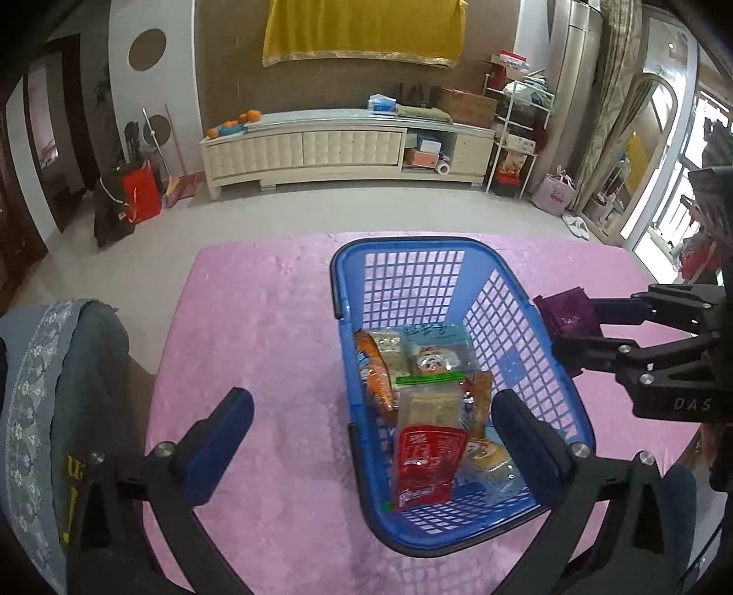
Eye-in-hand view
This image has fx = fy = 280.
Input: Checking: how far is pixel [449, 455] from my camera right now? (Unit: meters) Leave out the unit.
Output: 0.208
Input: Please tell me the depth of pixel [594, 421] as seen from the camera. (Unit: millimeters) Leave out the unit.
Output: 277
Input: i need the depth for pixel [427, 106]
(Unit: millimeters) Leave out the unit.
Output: 1440
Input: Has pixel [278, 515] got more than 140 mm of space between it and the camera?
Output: Yes
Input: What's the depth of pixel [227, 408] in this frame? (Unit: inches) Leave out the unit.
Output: 3.5
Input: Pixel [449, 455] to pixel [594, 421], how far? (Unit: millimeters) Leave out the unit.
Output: 260
